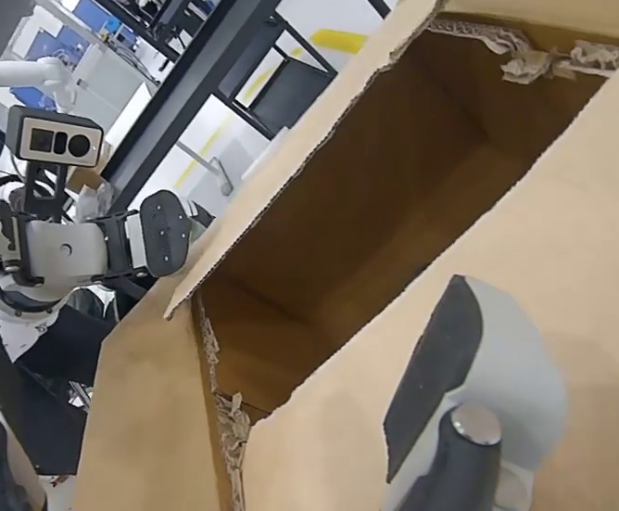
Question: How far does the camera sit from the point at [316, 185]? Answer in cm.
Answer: That's 36 cm.

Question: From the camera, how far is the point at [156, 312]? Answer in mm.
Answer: 346 mm, roughly.

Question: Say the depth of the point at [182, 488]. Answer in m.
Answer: Maybe 0.21 m.

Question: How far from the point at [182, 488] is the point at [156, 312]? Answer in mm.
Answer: They're about 160 mm apart.

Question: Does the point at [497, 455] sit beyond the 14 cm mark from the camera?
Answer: no

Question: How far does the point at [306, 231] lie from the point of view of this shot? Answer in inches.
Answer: 15 in.

